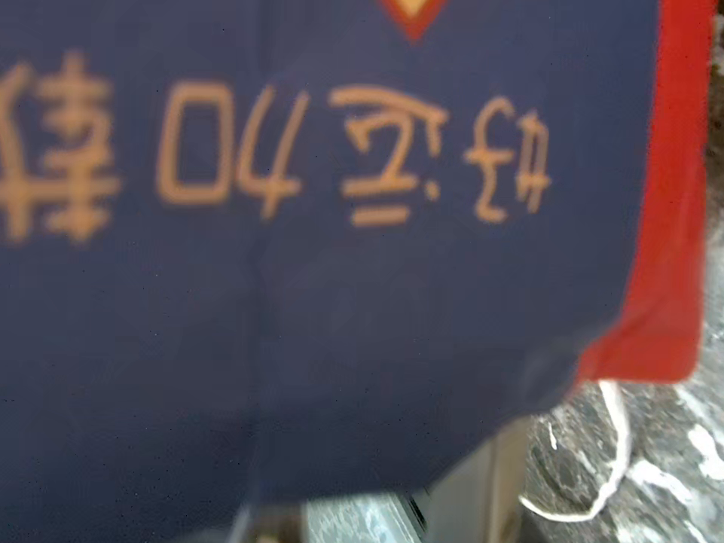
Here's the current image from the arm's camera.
* **the point at x=535, y=431 depth from viewpoint:** 201 mm.
* **farther from camera (the point at x=193, y=475 vs the point at x=643, y=471):** The point at x=643, y=471.
* **the point at x=700, y=517 observed depth:** 151 mm.
